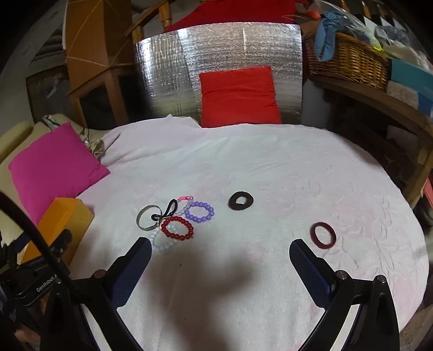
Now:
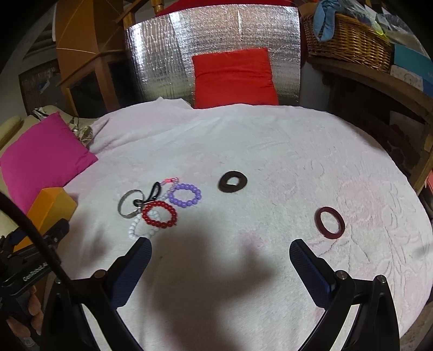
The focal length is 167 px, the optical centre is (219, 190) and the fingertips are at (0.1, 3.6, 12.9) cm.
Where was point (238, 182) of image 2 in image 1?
[246, 201]
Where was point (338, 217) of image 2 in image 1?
[331, 231]
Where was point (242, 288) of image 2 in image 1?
[249, 288]
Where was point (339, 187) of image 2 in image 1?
[333, 203]
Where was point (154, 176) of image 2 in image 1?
[169, 193]
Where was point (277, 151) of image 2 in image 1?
[279, 172]
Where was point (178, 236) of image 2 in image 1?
[195, 247]
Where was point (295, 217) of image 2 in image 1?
[293, 230]
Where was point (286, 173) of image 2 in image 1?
[287, 192]
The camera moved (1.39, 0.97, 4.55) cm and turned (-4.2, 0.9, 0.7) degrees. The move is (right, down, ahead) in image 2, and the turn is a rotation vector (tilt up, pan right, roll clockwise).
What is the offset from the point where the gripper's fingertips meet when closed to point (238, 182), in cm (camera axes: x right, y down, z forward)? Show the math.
Match in image 1: (246, 201)
Lens distortion: small
With the camera's turn undone = (246, 201) rotated by (4.2, -0.9, -0.7) degrees = (243, 188)
Parallax in y = 188 - 182 = 6 px, too small to triangulate
Depth by eye ≈ 28.5 cm
Right of the camera ≈ 3.4 cm
Down from the camera ≈ -1.5 cm
Offset = (right, down, depth) - fingertips = (3.4, -1.5, 28.5) - (0.1, 3.6, 12.9) = (3.3, -5.1, 15.6) cm
Between the fingers? no
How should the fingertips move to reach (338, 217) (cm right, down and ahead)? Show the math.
Match in image 1: (331, 231)
Lens distortion: large, but it mostly cancels out here
With the camera's turn undone = (331, 231) rotated by (4.2, -0.9, -0.7) degrees = (326, 217)
Parallax in x = 326 - 338 = -12 px
Pixels from centre = 326 - 219 = 107 px
Depth = (focal length * move right - pixels from centre * move ahead) / parallax = (167 * 1.39 - 107 * 4.55) / (-12) = (232.13 - 486.85) / (-12) = -254.72 / (-12) = 21.2 cm
Right of the camera ≈ 19.0 cm
Down from the camera ≈ 4.3 cm
Offset = (right, down, depth) - fingertips = (19.0, 4.3, 21.2) - (0.1, 3.6, 12.9) = (18.9, 0.7, 8.3) cm
Between the fingers? no
